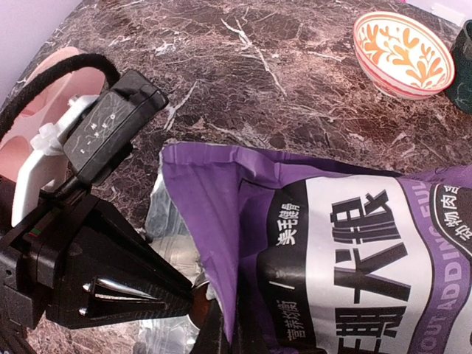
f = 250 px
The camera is 22.2 cm above the table.
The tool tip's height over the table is 11.8 cm.
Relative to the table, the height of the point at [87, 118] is 15.6 cm.
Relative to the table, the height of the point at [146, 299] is 8.3 cm.
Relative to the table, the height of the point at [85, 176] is 14.2 cm.
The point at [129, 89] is 15.3 cm above the table.
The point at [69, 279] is 12.6 cm above the table.
